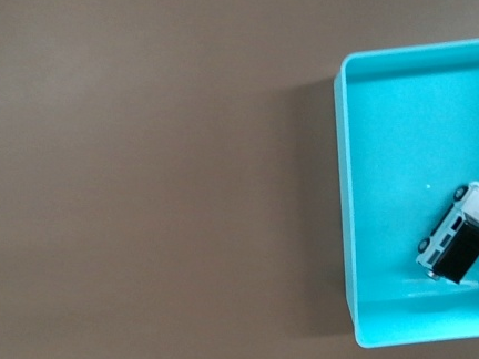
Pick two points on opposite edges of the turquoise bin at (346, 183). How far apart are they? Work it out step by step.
Physical span: about 32.1 cm
Edges: (460, 42), (478, 337)
Span in pixels = sqrt((478 - 460)^2 + (337 - 42)^2) = 296 px
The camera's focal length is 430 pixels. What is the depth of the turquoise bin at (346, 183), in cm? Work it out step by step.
Depth = focal length * physical span / span in pixels = 430 * 32.1 / 296 = 46.6 cm
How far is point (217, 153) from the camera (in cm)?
53.8
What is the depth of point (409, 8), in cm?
49.4
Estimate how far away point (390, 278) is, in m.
0.579
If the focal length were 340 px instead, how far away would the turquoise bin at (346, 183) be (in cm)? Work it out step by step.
Depth = focal length * physical span / span in pixels = 340 * 32.1 / 296 = 36.9 cm
